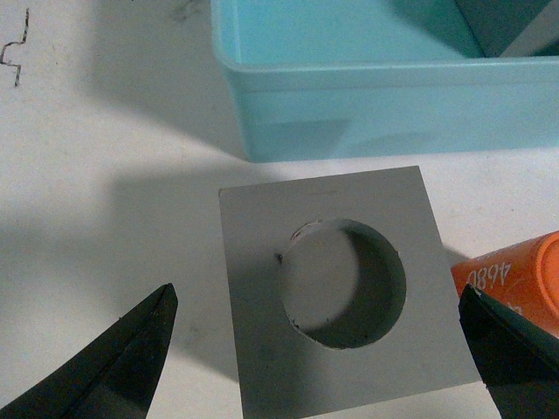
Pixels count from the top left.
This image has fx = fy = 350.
> In a sideways sweep starting at the far right edge of the camera view, does the gripper line up with the small dark scribble at pixel <20, 42> after or before its current spot?
After.
> Is the gray cube at pixel <261, 228>'s center x pixel coordinate greater than the small dark scribble at pixel <20, 42>'s?
Yes.
> Using the usual image convention with the origin at the top-left corner, which has a smaller row index: the small dark scribble at pixel <20, 42> or the gray cube at pixel <261, 228>?
The small dark scribble.
